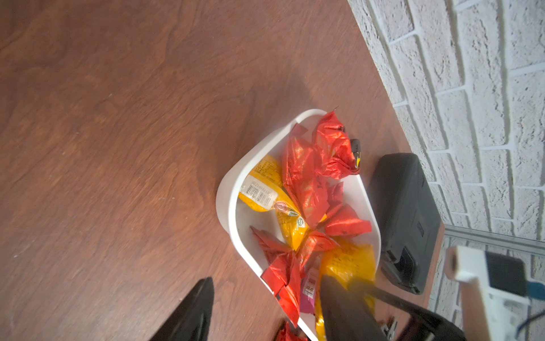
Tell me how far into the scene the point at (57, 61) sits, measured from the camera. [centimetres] 13.6 centimetres.
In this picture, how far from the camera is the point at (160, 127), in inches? 6.8 inches.
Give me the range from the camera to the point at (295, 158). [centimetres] 18.3 centimetres.
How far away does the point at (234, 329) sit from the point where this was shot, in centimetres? 22.6 centimetres.
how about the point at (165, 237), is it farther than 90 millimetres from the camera Yes.
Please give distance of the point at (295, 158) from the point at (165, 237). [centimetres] 14.1 centimetres.
